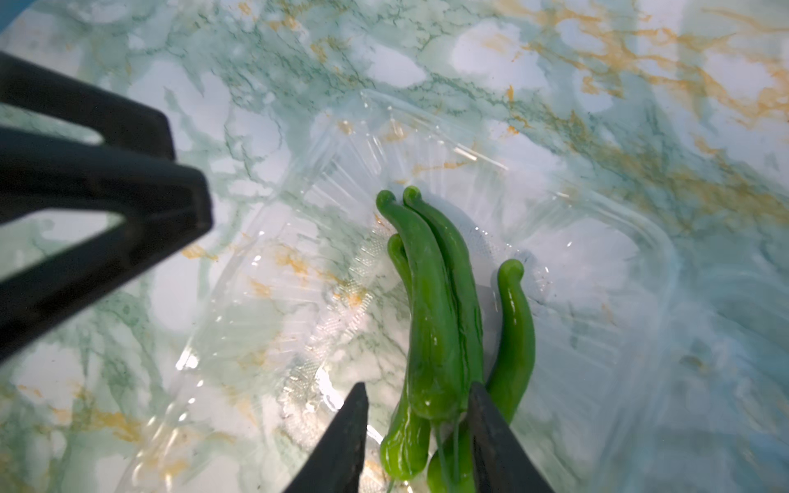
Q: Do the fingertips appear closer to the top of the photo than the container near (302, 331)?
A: nope
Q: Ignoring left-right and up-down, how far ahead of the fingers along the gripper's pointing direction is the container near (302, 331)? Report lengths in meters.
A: 0.05
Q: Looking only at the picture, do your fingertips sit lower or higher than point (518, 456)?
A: higher
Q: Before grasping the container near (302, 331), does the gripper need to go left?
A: yep
